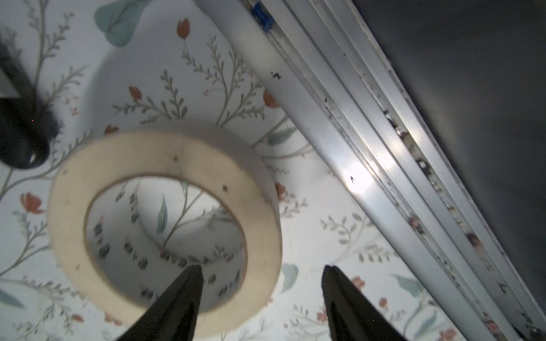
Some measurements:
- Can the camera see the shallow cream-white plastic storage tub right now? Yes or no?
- No
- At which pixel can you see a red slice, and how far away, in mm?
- I can't spot any red slice.
